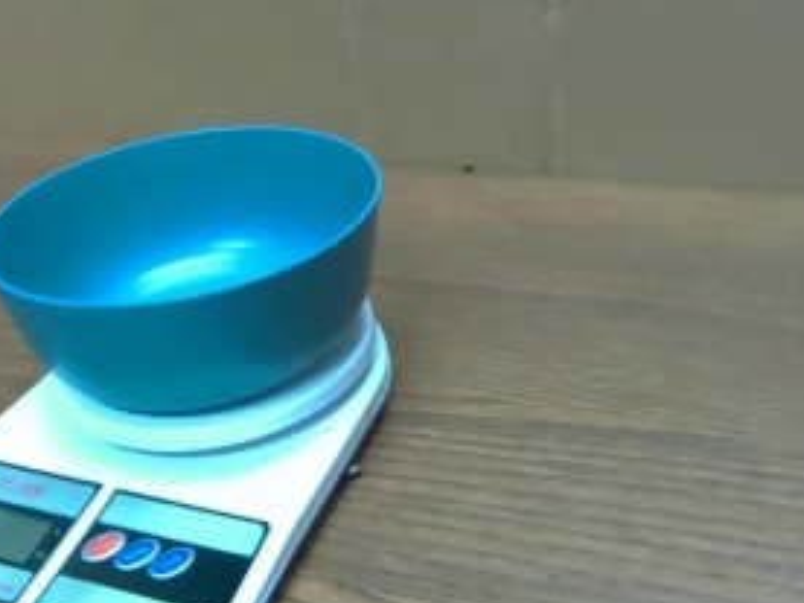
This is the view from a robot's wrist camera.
Prompt: Pulling the white scale at <115, 522> toward the side edge of the photo it's farthest from: right or left?
Response: right

Prompt: Does the blue bowl at <173, 257> come after or before the image centre in a left-to-right scan?
Response: before

